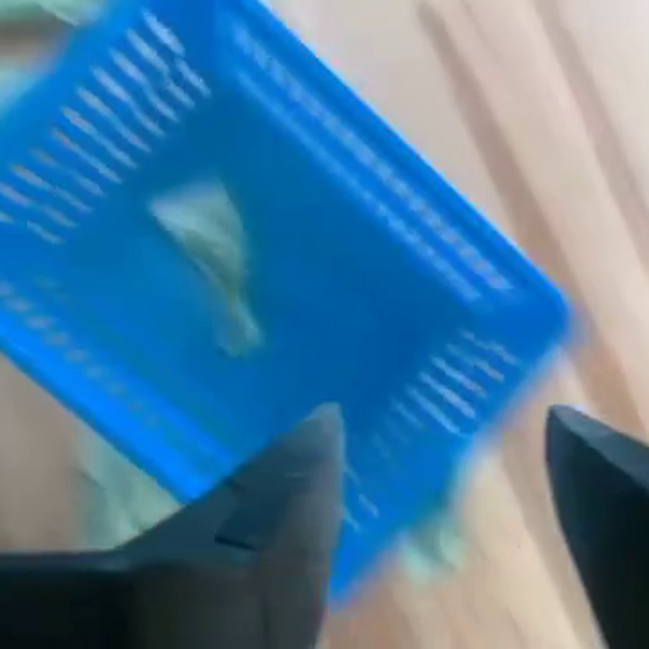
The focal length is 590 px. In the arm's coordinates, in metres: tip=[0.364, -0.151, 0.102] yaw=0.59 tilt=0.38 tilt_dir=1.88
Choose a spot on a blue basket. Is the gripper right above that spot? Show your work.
Blue basket: at (413, 318)
Where the gripper would land: (394, 379)
Error right in the image ≈ 0.007 m
Error up in the image ≈ 0.023 m
Image right, in the arm's axes = (cos(yaw), sin(yaw)) = (cos(0.59), sin(0.59)) = (0.831, 0.556)
Image up, in the arm's axes = (-sin(yaw), cos(yaw)) = (-0.556, 0.831)
Move = error right × image right + error up × image up = 0.007 × (0.831, 0.556) + 0.023 × (-0.556, 0.831) = (-0.007, 0.023) m
New position = tip + move = (0.364, -0.151) + (-0.007, 0.023) = (0.357, -0.128) m
Length of the move = √((-0.007)² + 0.023²) = 0.024 m
Lined up (within 0.02 m)? 0.024 ≥ 0.02, so no
